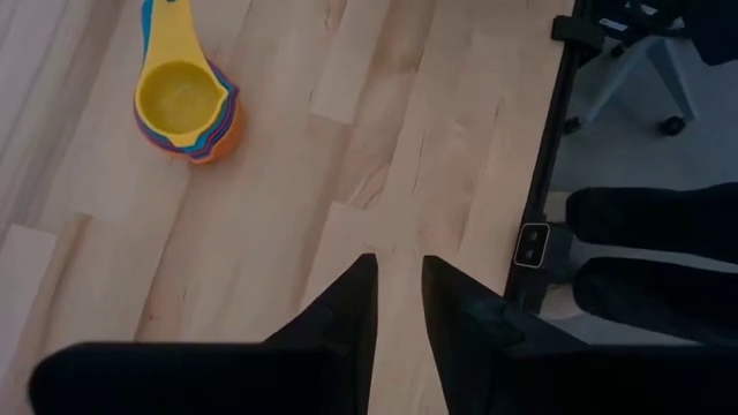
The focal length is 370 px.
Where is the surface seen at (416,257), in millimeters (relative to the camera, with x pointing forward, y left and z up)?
(378, -46, -47)

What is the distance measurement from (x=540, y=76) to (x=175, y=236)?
414mm

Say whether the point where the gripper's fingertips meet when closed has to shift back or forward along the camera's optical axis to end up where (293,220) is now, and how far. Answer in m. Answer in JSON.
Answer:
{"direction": "forward", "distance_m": 0.257}

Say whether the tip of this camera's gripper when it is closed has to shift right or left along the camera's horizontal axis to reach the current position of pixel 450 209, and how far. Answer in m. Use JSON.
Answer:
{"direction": "right", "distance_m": 0.071}

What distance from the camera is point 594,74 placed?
1.287 metres

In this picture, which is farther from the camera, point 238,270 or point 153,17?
point 238,270

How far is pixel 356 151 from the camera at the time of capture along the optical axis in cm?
37.9

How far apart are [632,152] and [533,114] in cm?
116.7

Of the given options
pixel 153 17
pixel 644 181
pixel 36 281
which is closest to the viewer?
pixel 153 17

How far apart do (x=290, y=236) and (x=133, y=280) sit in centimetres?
15.0

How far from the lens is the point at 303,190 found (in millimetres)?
370

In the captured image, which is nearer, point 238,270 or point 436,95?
point 238,270

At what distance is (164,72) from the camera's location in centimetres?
30.2

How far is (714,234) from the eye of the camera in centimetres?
78.2

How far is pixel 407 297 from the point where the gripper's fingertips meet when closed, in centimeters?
27.5

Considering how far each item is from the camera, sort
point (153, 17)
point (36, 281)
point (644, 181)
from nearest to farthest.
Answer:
point (153, 17) → point (36, 281) → point (644, 181)

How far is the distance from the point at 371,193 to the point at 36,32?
0.353 metres

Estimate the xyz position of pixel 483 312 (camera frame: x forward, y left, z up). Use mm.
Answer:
(71, -22, -19)

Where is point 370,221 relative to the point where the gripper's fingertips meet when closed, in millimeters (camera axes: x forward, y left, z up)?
(266, 11, 9)

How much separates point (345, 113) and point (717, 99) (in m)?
1.642

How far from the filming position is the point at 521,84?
0.406 m

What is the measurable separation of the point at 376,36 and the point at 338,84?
67 millimetres

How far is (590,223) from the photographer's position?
113.1 cm

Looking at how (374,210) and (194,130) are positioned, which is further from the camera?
(374,210)

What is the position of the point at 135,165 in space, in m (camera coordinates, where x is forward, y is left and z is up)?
(0.353, 0.225, 0.044)

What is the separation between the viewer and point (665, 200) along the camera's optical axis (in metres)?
0.913

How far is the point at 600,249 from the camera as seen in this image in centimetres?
125.2
